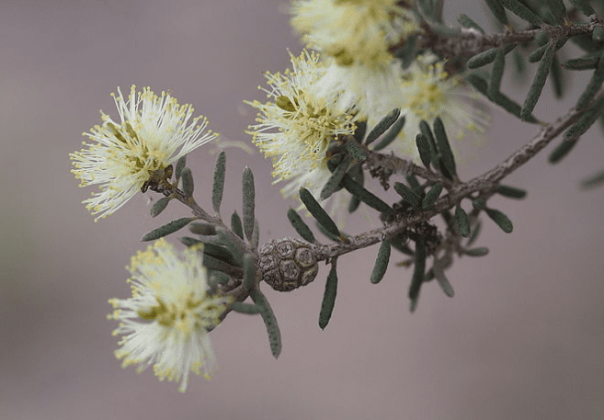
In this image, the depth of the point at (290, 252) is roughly 125mm.
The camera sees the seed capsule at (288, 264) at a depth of 124mm.
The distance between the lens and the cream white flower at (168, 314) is 115mm.
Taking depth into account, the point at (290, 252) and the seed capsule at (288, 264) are 2mm apart.
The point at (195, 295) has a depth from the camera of 115mm.
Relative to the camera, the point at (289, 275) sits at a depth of 124mm.
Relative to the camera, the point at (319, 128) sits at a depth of 127mm.
